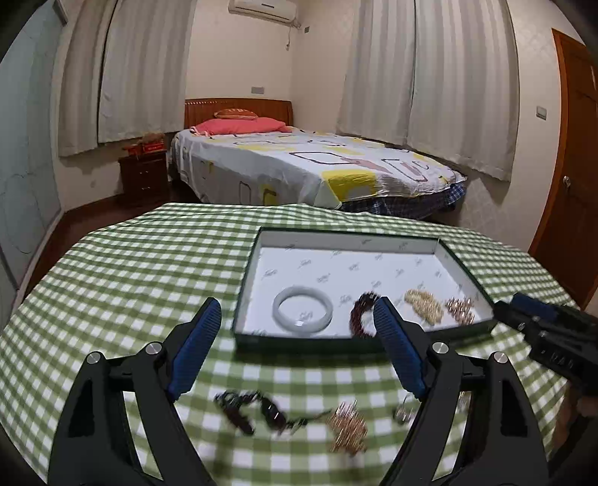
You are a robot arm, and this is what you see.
Input: Tell me: pixel column 232, row 100 or pixel column 261, row 147, which is nearer the camera?
Output: Pixel column 261, row 147
Input: Tell me which of pixel column 355, row 388 and pixel column 186, row 245 sits nearer to the lens.
Output: Pixel column 355, row 388
Input: Is the gap between the camera and pixel column 403, row 302 smaller than 10cm? Write 1 for yes and 0 for no.
Output: 0
Input: Please determine whether pixel column 318, row 226 is closer to the camera than pixel column 463, row 99. Write 1 for yes and 0 for no.
Output: 1
